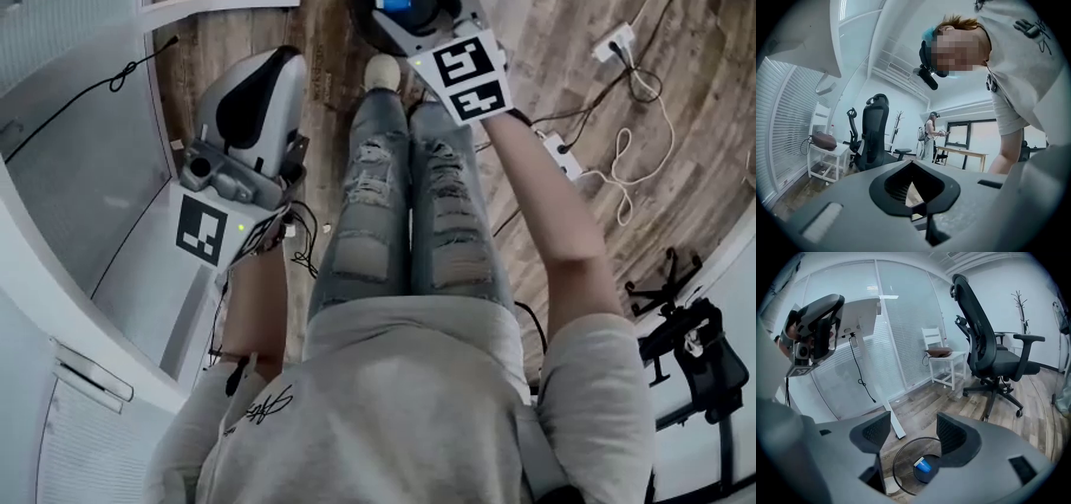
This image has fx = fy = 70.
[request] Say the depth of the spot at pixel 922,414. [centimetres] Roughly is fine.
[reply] 69 centimetres.
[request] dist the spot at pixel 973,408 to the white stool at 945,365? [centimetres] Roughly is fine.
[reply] 110 centimetres.
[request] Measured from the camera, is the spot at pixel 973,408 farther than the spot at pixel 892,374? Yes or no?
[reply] No.
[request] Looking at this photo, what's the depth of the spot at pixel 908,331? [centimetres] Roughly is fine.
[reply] 96 centimetres.
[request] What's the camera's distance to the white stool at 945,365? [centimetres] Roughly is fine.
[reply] 152 centimetres.
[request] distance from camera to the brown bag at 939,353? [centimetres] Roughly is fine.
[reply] 85 centimetres.
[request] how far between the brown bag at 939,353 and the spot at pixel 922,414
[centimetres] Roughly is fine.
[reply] 71 centimetres.
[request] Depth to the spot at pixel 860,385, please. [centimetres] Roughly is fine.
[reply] 80 centimetres.
